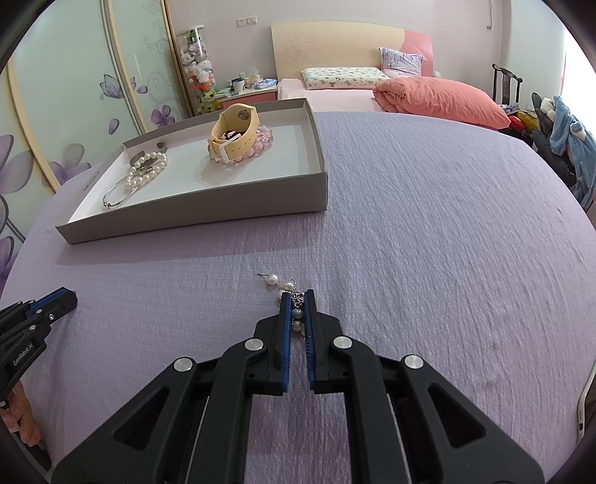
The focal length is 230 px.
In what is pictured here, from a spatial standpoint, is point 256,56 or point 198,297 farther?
point 256,56

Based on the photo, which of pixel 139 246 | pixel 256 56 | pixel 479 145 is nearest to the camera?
pixel 139 246

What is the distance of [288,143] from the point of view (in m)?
0.25

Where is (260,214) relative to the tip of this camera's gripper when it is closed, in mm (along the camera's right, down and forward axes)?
(-29, -57, 43)

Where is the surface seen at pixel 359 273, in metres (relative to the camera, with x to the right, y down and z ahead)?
(0.039, 0.020, 0.140)

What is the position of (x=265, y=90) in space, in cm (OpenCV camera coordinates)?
(-25.8, -118.8, 151.7)

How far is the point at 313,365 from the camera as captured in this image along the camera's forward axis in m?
0.07

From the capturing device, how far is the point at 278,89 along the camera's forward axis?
152.6 centimetres

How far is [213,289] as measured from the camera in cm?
14.1

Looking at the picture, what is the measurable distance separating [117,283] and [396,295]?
21.4cm

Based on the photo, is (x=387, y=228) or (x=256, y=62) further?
(x=256, y=62)

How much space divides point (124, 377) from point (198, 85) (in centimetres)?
216.2

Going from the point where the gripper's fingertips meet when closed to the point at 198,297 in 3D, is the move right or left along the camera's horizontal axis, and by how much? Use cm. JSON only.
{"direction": "left", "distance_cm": 6.6}

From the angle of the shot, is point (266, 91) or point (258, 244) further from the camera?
point (266, 91)

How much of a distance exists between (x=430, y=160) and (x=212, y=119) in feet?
0.99

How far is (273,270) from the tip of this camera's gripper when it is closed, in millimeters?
30

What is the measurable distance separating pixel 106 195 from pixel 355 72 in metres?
1.85

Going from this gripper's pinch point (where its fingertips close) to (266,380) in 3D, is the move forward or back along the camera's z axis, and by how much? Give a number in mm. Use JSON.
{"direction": "back", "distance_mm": 67}

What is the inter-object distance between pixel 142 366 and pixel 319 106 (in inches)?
53.66

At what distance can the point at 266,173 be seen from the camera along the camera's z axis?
216mm

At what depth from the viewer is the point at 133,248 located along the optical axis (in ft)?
0.56

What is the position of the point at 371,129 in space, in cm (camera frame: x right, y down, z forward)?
(9.9, -15.1, 27.2)

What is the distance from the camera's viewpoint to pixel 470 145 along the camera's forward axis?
0.813ft

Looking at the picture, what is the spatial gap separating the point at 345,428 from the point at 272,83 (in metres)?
2.05

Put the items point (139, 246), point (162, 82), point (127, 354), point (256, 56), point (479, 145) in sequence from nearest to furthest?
1. point (127, 354)
2. point (139, 246)
3. point (479, 145)
4. point (162, 82)
5. point (256, 56)

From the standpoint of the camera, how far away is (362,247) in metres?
0.15

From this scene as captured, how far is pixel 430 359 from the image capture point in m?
0.10
